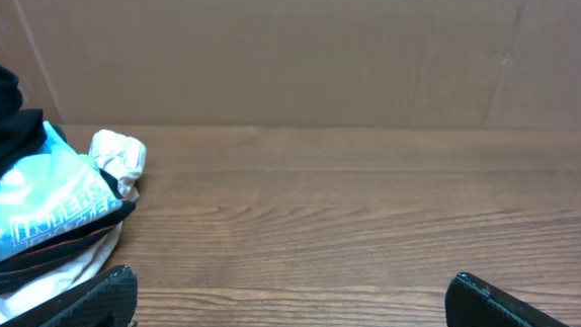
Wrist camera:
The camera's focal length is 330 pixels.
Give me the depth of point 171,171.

47.4 centimeters

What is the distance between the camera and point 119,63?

57.7 centimeters

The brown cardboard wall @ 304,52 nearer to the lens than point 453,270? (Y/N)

N

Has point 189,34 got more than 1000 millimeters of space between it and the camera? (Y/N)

N

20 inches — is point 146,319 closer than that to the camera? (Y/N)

Y

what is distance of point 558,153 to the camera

53.7 centimeters

